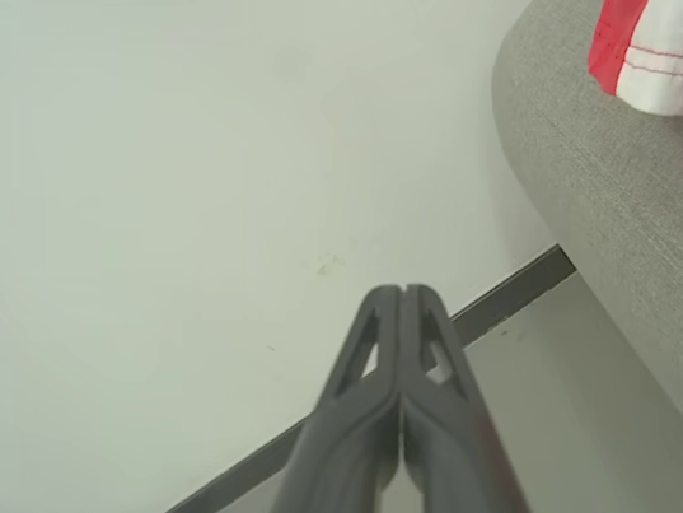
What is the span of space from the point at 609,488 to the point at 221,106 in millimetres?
497

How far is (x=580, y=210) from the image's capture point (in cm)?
33.6

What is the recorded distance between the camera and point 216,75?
0.58 meters

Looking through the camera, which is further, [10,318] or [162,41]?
[10,318]

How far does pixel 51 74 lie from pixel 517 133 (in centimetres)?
40.2

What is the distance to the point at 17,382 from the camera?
0.76 metres

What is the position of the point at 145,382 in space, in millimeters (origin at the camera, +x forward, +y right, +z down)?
(773, -232, 152)

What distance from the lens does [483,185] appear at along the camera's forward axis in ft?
2.13

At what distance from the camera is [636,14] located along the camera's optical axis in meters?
0.20

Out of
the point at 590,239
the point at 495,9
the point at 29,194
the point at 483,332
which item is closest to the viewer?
the point at 590,239

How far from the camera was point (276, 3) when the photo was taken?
1.787 feet

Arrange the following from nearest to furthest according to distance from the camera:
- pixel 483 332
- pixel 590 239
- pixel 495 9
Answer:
pixel 590 239
pixel 495 9
pixel 483 332

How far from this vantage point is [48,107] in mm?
590

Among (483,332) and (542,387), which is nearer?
(542,387)

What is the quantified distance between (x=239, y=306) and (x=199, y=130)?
0.21 m

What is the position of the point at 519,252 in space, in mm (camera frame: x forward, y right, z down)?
(699, 206, -5)

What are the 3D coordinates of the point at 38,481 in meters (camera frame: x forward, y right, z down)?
(0.858, -0.398, 0.299)

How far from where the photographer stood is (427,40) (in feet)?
1.85

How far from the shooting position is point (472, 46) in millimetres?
568

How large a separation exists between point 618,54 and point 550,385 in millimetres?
496

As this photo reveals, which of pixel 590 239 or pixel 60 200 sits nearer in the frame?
pixel 590 239

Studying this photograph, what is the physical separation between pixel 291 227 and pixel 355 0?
23.3 cm

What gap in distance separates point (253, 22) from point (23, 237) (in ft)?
1.04
